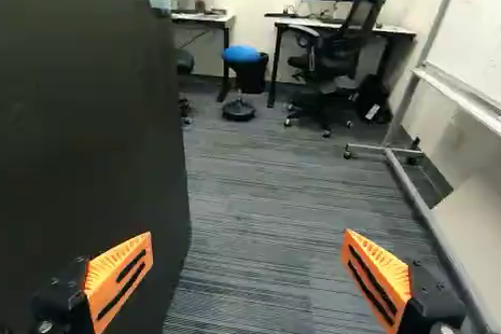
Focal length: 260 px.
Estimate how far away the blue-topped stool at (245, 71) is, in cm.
220.0
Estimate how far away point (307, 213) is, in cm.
149.6
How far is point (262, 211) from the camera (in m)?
1.491
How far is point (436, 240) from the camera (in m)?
1.365
